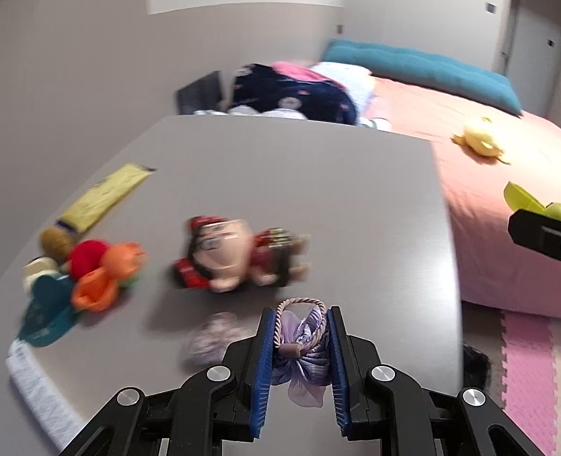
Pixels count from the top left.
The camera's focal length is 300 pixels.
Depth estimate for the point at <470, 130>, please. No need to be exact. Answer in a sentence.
The depth is 0.98 metres.
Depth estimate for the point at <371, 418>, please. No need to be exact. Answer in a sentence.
The depth is 0.06 metres.
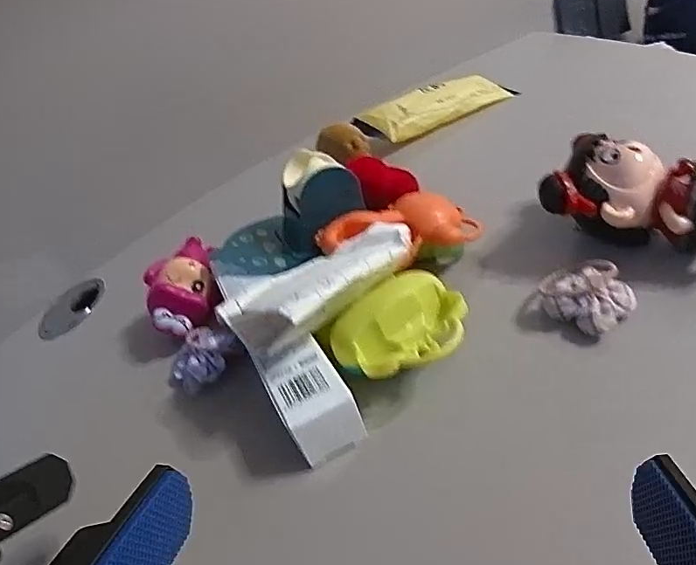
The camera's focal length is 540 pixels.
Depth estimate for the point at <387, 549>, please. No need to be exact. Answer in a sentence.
The depth is 0.17 metres.
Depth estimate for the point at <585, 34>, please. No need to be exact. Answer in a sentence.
The depth is 0.63 metres.
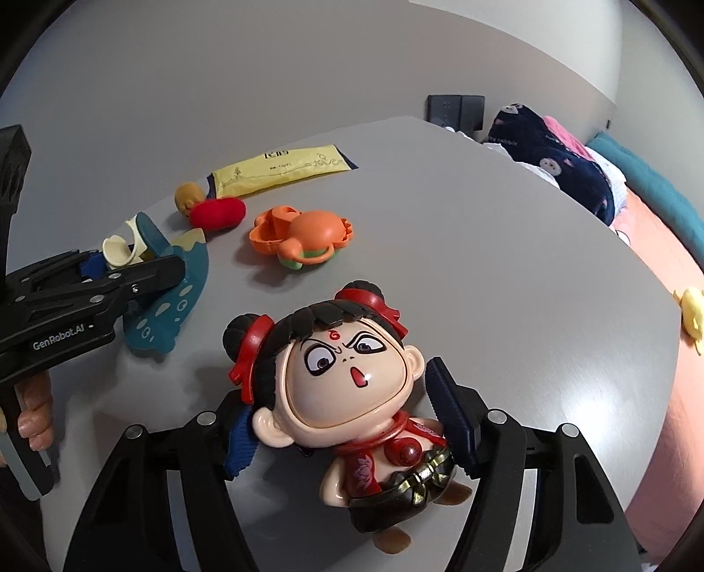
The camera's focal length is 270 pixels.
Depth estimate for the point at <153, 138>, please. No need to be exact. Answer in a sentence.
The depth is 0.21 metres.
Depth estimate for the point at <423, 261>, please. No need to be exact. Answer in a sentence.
The depth is 0.18 metres.
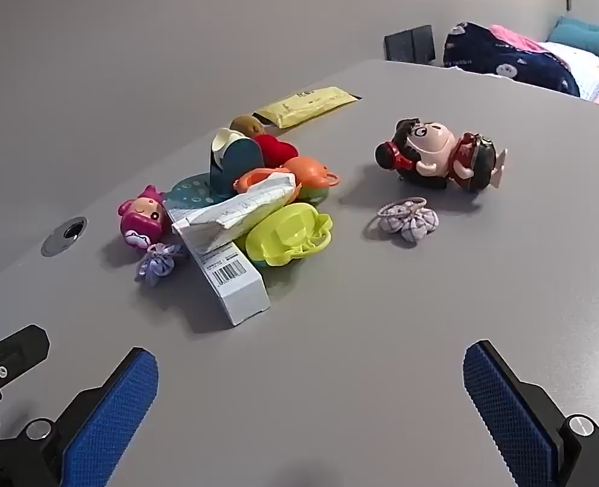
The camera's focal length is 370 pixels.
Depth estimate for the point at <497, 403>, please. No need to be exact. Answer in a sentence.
The depth is 0.08 metres.
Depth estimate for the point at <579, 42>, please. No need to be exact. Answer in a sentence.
The depth is 1.28 metres.
